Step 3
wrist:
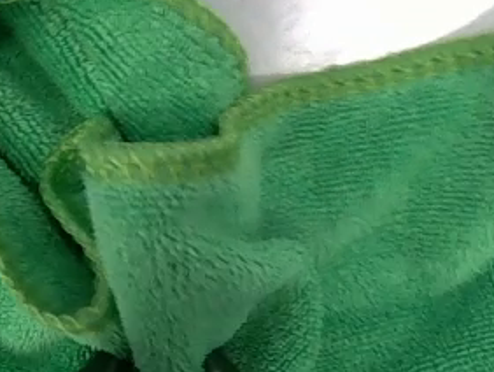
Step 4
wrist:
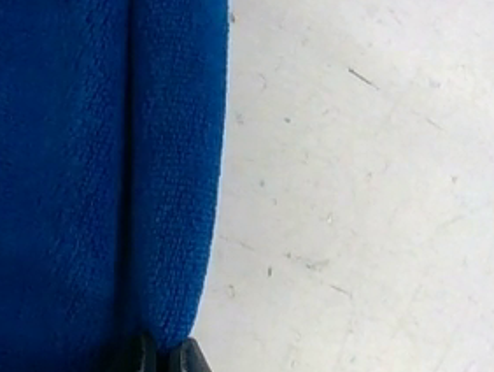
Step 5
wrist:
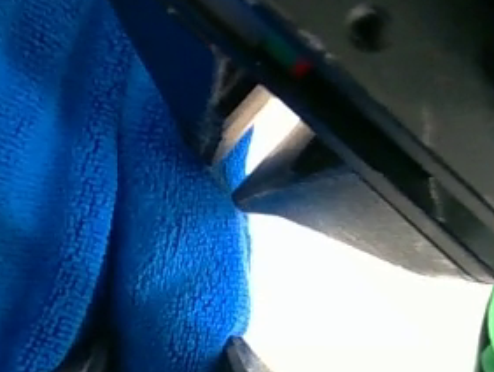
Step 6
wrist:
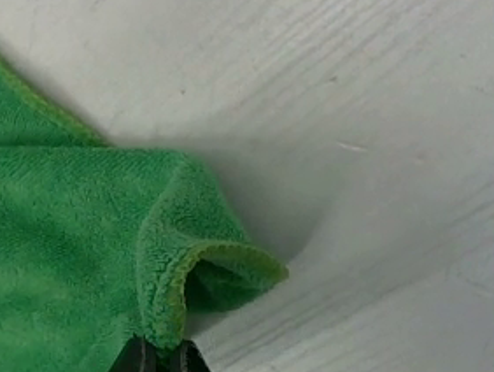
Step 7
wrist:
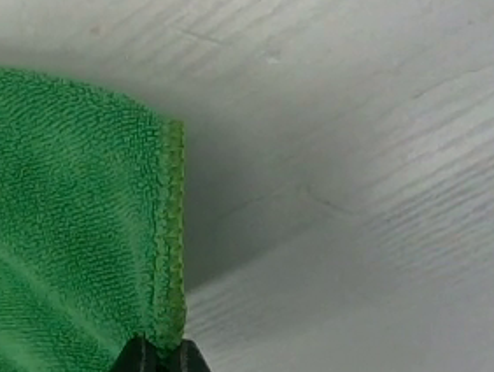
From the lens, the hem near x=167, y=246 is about 161 millimetres away.
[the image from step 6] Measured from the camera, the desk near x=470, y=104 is 193 millimetres away.
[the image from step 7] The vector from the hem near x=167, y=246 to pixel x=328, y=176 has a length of 46 millimetres.
